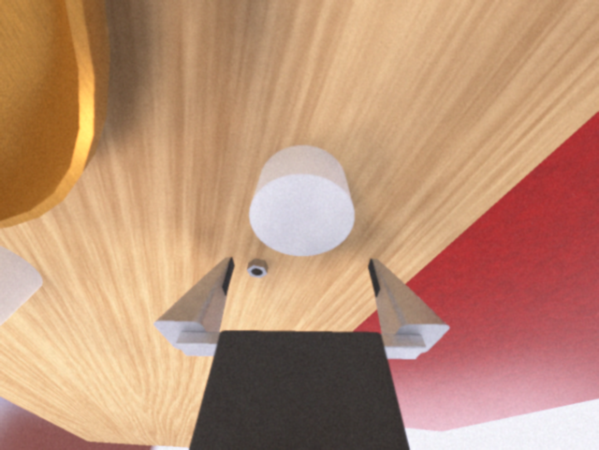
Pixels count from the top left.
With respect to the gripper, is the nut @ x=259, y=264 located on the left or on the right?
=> left
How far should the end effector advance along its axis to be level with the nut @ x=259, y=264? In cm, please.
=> 0.8
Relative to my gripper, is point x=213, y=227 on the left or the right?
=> left
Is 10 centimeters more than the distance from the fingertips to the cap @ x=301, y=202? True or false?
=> true
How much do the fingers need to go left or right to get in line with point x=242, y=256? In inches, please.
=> 1.6 to the left
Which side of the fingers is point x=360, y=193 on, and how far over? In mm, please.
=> 33 to the right
